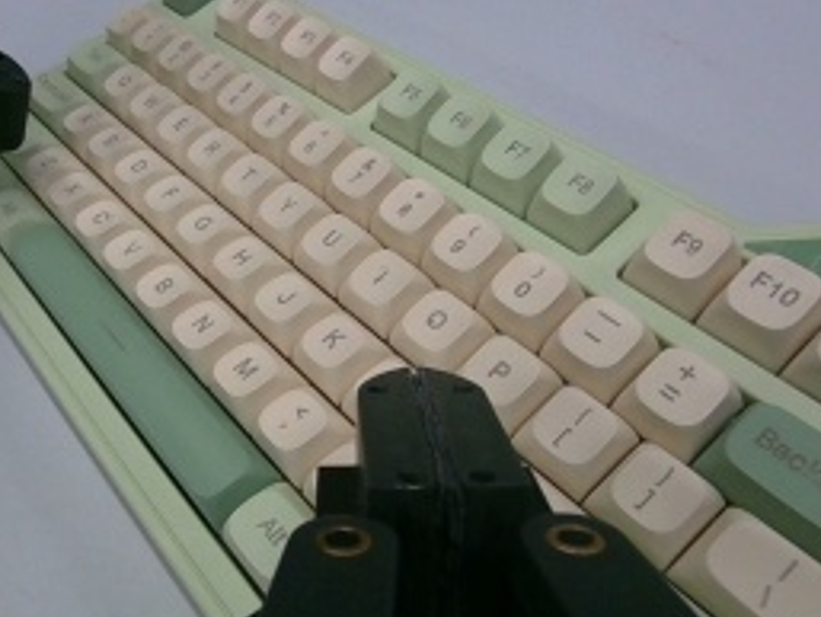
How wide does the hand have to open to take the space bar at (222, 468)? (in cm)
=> Roughly 1.8 cm.
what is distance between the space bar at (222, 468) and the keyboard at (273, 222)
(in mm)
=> Roughly 69 mm.
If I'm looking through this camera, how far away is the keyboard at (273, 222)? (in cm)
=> Roughly 18.2 cm.
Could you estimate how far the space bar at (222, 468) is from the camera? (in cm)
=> Roughly 14.8 cm.
